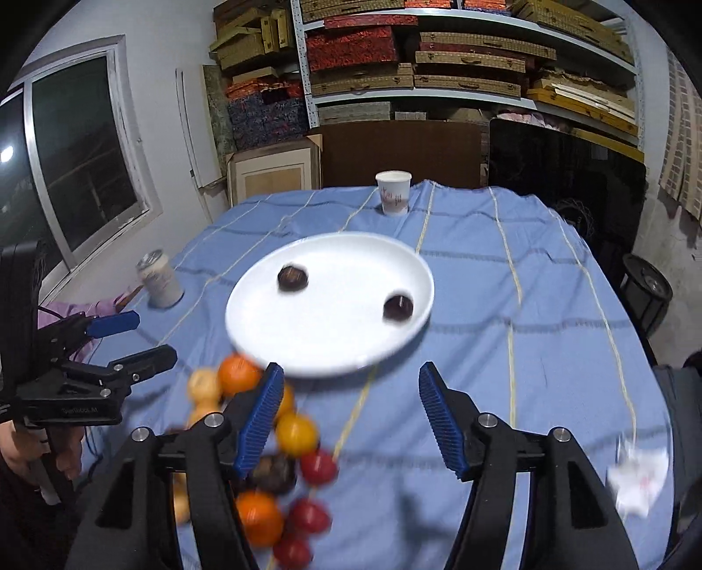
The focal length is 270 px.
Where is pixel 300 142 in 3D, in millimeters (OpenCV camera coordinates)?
(-283, -845, 1266)

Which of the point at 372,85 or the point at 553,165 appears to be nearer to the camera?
the point at 553,165

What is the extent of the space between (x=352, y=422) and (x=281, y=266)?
257 mm

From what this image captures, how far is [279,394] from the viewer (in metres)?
0.110

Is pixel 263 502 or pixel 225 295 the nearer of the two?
pixel 263 502

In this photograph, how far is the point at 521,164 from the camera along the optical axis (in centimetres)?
96.0

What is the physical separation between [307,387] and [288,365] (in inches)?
1.49

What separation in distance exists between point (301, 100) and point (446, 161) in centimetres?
88.4

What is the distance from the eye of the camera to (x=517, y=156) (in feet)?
3.111

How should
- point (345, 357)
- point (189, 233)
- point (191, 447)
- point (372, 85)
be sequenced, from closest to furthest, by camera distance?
point (191, 447) → point (345, 357) → point (372, 85) → point (189, 233)

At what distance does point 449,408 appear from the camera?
8.3 centimetres

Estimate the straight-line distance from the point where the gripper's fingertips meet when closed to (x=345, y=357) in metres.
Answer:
0.149

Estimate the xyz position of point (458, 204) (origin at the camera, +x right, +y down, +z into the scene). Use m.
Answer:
(0.243, -0.219, 0.561)

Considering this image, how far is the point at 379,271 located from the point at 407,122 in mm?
1128

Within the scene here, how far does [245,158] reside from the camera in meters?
1.388

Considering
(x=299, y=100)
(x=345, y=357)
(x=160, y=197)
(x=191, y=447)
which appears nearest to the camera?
(x=191, y=447)

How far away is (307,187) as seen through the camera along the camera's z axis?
4.496 ft

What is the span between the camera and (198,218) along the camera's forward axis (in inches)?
55.11

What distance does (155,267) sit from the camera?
348 millimetres

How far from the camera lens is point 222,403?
24.4 cm

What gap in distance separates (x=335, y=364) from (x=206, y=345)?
7.45 inches

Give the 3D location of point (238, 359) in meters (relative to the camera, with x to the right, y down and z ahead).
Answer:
(-0.113, 0.060, 0.246)

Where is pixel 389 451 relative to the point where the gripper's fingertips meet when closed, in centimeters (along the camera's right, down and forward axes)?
(3.0, 9.0, 6.9)

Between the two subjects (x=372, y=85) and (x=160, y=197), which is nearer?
(x=372, y=85)

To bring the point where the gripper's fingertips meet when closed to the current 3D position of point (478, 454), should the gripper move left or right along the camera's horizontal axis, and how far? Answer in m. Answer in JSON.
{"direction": "right", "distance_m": 0.035}

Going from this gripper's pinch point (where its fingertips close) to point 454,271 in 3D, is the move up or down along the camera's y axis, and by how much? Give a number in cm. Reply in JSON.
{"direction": "up", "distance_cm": 7.8}

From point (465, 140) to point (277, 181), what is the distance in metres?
1.032
